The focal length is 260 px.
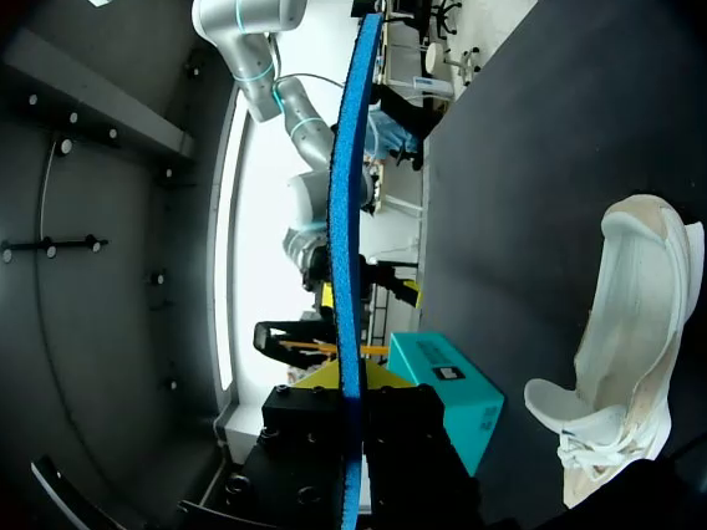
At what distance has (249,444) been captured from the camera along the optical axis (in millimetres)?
2717

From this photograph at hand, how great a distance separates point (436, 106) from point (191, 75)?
3.346m

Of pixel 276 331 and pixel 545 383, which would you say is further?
pixel 276 331

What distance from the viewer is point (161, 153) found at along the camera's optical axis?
2164 mm

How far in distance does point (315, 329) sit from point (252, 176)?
211.1 cm

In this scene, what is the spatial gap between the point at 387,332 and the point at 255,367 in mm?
1872

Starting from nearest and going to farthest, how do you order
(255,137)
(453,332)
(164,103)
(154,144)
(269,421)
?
(269,421)
(453,332)
(154,144)
(164,103)
(255,137)

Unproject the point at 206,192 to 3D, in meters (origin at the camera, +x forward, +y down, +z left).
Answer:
(2.767, -0.882, 1.802)

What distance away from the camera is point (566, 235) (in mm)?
253

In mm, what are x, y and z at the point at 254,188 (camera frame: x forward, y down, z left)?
(3127, -983, 1277)

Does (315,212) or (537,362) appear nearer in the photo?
(537,362)

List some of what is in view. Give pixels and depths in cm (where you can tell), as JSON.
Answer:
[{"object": "insole", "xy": [349, 241], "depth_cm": 7.5}, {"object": "shoe", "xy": [637, 330]}]

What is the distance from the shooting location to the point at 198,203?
9.066 feet

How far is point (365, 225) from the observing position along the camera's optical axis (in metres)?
3.106

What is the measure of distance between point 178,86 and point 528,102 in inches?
145.98

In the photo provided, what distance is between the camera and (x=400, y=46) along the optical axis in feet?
9.677

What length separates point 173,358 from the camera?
9.088 ft

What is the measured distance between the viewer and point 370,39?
0.209 feet
